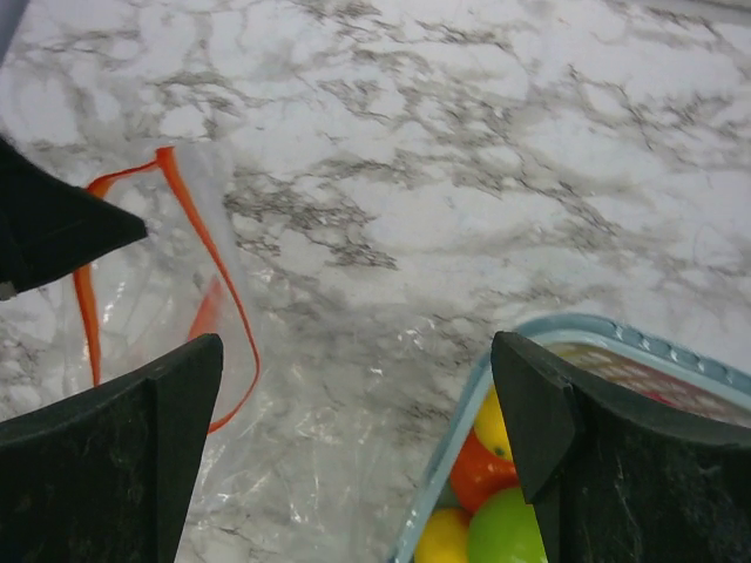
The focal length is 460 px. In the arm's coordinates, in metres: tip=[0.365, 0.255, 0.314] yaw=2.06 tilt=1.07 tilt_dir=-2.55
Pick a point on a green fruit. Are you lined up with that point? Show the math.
Green fruit: pixel (505, 533)
Spot straight below the gripper: (421, 357)
Error right in the picture ≈ 0.059 m
Error up in the picture ≈ -0.114 m
Picture right, in the arm's axes = (cos(yaw), sin(yaw)) = (cos(2.06), sin(2.06)) = (-0.470, 0.883)
Picture up, in the arm's axes = (-sin(yaw), cos(yaw)) = (-0.883, -0.470)
Move = error right × picture right + error up × picture up = 0.059 × (-0.470, 0.883) + (-0.114) × (-0.883, -0.470) = (0.073, 0.106) m
Target = tip + move = (0.365, 0.255) + (0.073, 0.106) = (0.438, 0.361) m
Distance to move = √(0.073² + 0.106²) = 0.129 m
Lined up (within 0.02 m)? 0.129 ≥ 0.02, so no
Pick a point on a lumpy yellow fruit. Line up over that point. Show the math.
Lumpy yellow fruit: pixel (441, 544)
Spot straight below the gripper: (421, 357)
Error right in the picture ≈ 0.017 m
Error up in the picture ≈ -0.140 m
Picture right, in the arm's axes = (cos(yaw), sin(yaw)) = (cos(2.06), sin(2.06)) = (-0.470, 0.883)
Picture up, in the arm's axes = (-sin(yaw), cos(yaw)) = (-0.883, -0.470)
Move = error right × picture right + error up × picture up = 0.017 × (-0.470, 0.883) + (-0.140) × (-0.883, -0.470) = (0.116, 0.081) m
Target = tip + move = (0.365, 0.255) + (0.116, 0.081) = (0.481, 0.336) m
Distance to move = √(0.116² + 0.081²) = 0.141 m
Lined up already (within 0.02 m)? 0.141 ≥ 0.02, so no
